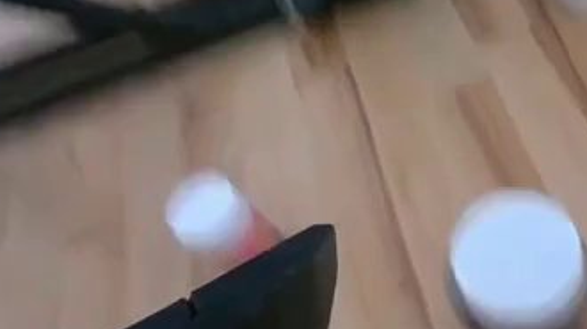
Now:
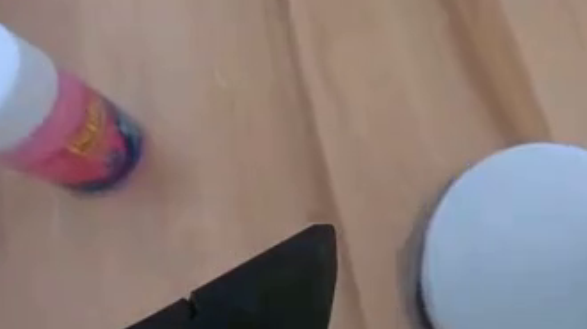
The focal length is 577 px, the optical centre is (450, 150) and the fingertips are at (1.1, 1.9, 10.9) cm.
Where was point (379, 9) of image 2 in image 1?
[437, 149]
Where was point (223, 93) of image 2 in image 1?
[338, 213]
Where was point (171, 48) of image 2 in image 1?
[303, 189]
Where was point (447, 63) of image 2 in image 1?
[485, 177]
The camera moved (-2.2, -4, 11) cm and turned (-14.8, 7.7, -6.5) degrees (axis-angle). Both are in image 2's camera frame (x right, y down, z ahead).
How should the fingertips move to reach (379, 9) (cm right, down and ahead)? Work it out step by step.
Same point in image 1: (437, 149)
Lens distortion: small
Corrected for the turn = (437, 149) rotated by (14.8, -7.7, 6.5) degrees = (366, -11)
Disparity in y = -11 - 9 = -20 px
Pixels from centre = -11 - 150 = -161 px
Depth = (focal length * move down - pixels from centre * move ahead) / disparity = (577 * (-4) - (-161) * 11) / (-20) = (-2308 - (-1771)) / (-20) = -537 / (-20) = 26.9 cm
Right of the camera = (x - centre x) * depth / focal length = (379 - 450) * 26.9 / 577 = -3.3 cm
Down from the camera = (y - centre y) * depth / focal length = (9 - 150) * 26.9 / 577 = -6.6 cm
From the fingertips = (right, down, depth) - fingertips = (-3.3, -6.6, 26.9) - (1.1, 1.9, 10.9) = (-4.4, -8.5, 16.0) cm
Would closing now pinch that exact spot? no
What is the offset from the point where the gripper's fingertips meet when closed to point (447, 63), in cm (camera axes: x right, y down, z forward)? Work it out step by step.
Same point in image 1: (485, 177)
Lens distortion: small
Corrected for the turn = (485, 177) rotated by (14.8, -7.7, 6.5) degrees = (412, 26)
Disparity in y = 26 - 63 = -37 px
Pixels from centre = 26 - 150 = -124 px
Depth = (focal length * move down - pixels from centre * move ahead) / disparity = (577 * (-4) - (-124) * 11) / (-37) = (-2308 - (-1364)) / (-37) = -944 / (-37) = 25.5 cm
Right of the camera = (x - centre x) * depth / focal length = (447 - 450) * 25.5 / 577 = -0.1 cm
Down from the camera = (y - centre y) * depth / focal length = (63 - 150) * 25.5 / 577 = -3.8 cm
From the fingertips = (right, down, depth) - fingertips = (-0.1, -3.8, 25.5) - (1.1, 1.9, 10.9) = (-1.2, -5.7, 14.6) cm
Would closing now pinch that exact spot? no
